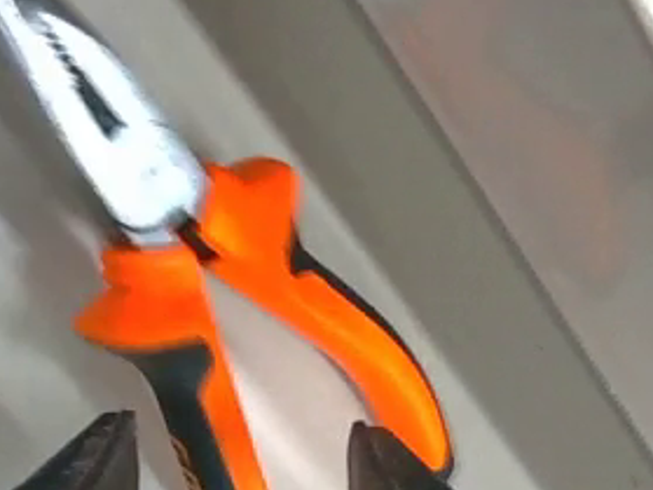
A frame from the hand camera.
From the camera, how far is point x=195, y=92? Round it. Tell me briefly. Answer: Roughly 18 cm from the viewpoint.
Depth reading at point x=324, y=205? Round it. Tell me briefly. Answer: 19 cm from the camera.
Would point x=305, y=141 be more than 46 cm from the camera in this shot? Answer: No.
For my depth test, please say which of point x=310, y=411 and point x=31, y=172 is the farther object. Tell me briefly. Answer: I think point x=310, y=411.
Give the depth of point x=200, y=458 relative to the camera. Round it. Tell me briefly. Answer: Point x=200, y=458 sits about 16 cm away.
